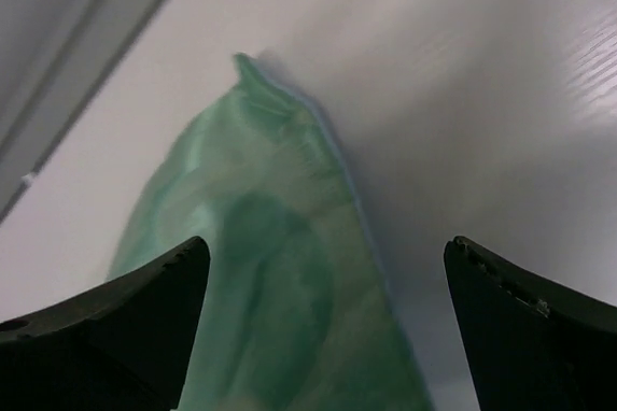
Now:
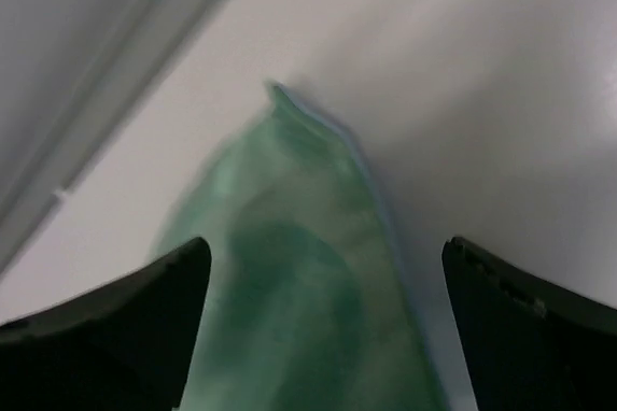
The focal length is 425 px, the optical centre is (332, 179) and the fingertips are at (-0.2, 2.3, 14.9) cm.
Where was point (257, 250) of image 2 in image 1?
[231, 226]
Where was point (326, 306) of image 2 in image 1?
[301, 285]
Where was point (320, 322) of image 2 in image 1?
[294, 299]
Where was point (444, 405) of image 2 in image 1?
[421, 388]
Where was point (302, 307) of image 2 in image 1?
[275, 281]
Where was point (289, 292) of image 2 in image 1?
[262, 264]
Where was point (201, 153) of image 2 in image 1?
[172, 129]
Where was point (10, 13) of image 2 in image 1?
out of view
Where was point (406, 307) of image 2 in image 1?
[378, 280]
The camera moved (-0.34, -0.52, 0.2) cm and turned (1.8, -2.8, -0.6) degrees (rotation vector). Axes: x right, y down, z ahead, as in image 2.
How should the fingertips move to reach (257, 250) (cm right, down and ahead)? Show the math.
Match in image 1: (231, 226)
Lens distortion: small
With the camera's turn undone = (231, 226) rotated by (-1.8, 2.8, 0.6) degrees = (252, 238)
Parallax in y = 238 - 250 = -12 px
Pixels from centre = 238 - 179 = 59 px
Depth = (focal length × move down - pixels from centre × move ahead) / parallax = (425 × (-0.52) - 59 × 0.2) / (-12) = (-221 - 11.8) / (-12) = -232.8 / (-12) = 19.4 cm
Right of the camera = (x - centre x) × depth / focal length = (257 - 332) × 19.4 / 425 = -3.4 cm
Down from the camera = (y - centre y) × depth / focal length = (250 - 179) × 19.4 / 425 = 3.2 cm
From the fingertips = (right, down, depth) - fingertips = (-3.4, 3.2, 19.4) - (-0.2, 2.3, 14.9) = (-3.2, 0.9, 4.5) cm
Would the fingertips close on that exact spot? no
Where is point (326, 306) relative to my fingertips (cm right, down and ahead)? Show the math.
Match in image 1: (301, 285)
Lens distortion: small
With the camera's turn undone = (301, 285) rotated by (-1.8, 2.8, 0.6) degrees = (320, 299)
Parallax in y = 299 - 306 = -7 px, too small to triangulate
Estimated depth ≈ 18.2 cm
Right of the camera = (x - centre x) × depth / focal length = (326 - 332) × 18.2 / 425 = -0.3 cm
Down from the camera = (y - centre y) × depth / focal length = (306 - 179) × 18.2 / 425 = 5.4 cm
From the fingertips = (right, down, depth) - fingertips = (-0.3, 5.4, 18.2) - (-0.2, 2.3, 14.9) = (-0.1, 3.1, 3.3) cm
Would the fingertips close on that exact spot? no
